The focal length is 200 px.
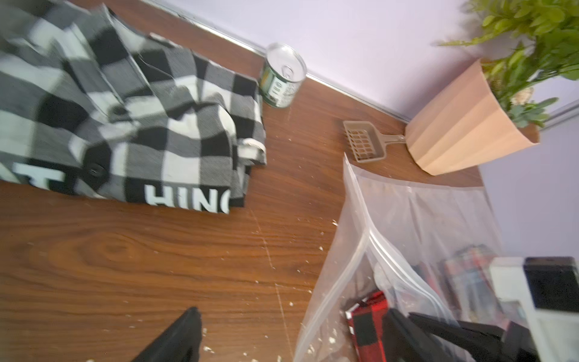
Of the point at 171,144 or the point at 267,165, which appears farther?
the point at 267,165

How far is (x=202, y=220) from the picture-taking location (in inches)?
10.41

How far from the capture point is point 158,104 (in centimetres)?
25.4

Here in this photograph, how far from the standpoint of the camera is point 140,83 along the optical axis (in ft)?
0.804

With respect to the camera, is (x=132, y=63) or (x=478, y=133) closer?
(x=132, y=63)

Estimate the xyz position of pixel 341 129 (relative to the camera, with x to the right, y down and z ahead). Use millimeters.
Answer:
(113, -114, 432)

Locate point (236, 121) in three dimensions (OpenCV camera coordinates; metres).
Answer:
(-0.073, -0.085, 0.281)

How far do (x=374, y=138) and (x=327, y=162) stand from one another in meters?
0.140

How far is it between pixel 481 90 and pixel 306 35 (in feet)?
1.076

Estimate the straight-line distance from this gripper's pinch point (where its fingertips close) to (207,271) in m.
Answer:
0.189

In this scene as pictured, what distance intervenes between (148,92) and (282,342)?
338 mm

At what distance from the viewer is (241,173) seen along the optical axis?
0.282 meters

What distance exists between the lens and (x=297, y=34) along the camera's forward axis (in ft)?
1.312

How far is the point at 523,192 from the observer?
0.570 metres

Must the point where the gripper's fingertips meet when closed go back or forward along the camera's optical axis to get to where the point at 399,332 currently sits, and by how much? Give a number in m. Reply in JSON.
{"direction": "back", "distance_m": 0.019}

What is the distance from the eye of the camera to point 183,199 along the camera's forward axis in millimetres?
234

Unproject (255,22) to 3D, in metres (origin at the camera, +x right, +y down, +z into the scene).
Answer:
(-0.064, -0.292, 0.384)

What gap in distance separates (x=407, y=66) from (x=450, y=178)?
1.027 feet

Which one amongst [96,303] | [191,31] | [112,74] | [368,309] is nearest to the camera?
[96,303]

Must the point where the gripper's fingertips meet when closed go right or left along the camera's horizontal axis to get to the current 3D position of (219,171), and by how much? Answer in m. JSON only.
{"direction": "left", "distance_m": 0.085}

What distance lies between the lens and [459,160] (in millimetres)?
435

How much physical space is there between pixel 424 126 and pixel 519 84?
0.149m

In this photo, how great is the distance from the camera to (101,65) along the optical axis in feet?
0.785

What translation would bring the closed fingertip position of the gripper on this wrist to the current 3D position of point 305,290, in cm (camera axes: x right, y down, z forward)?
(2.4, 9.0, 19.7)

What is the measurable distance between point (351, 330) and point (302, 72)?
14.74 inches

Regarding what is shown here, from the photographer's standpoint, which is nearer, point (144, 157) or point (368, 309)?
point (144, 157)

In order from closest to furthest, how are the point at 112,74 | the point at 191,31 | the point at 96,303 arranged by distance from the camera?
the point at 96,303
the point at 112,74
the point at 191,31
